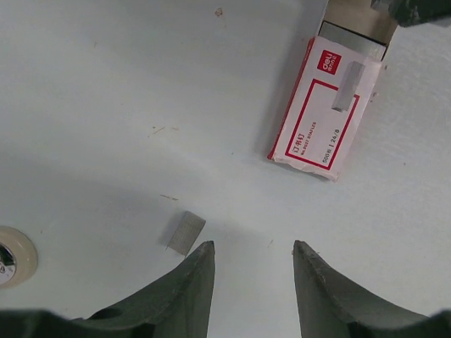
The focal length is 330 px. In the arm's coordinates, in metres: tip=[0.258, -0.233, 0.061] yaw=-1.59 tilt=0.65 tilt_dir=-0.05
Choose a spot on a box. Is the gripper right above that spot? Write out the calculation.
Box: at (332, 93)
Spot straight below the gripper: (252, 208)
Gap right in the image ≈ 0.041 m
Gap up in the image ≈ 0.063 m
Image right, in the arm's axes = (cos(yaw), sin(yaw)) = (cos(-1.59), sin(-1.59)) = (-0.019, -1.000)
Image up, in the arm's axes = (-sin(yaw), cos(yaw)) = (1.000, -0.019)
Move = gap right × image right + gap up × image up = 0.041 × (-0.019, -1.000) + 0.063 × (1.000, -0.019) = (0.062, -0.042) m
Goal = tip + move = (0.258, -0.233) + (0.062, -0.042) = (0.320, -0.275) m
Length of the move = √(0.062² + (-0.042)²) = 0.075 m
Lined up (within 0.02 m)? 0.075 ≥ 0.02, so no
